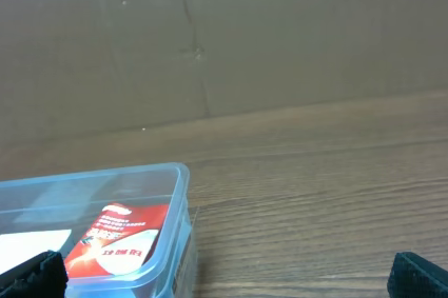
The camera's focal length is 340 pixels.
The depth at the container near <51, 202> is 347 mm.
The side-to-side move that centers the gripper on the red packet near <114, 247> is 88 mm to the left.
Taken left-right from the claw, the container near <51, 202> is located 176 mm to the left.
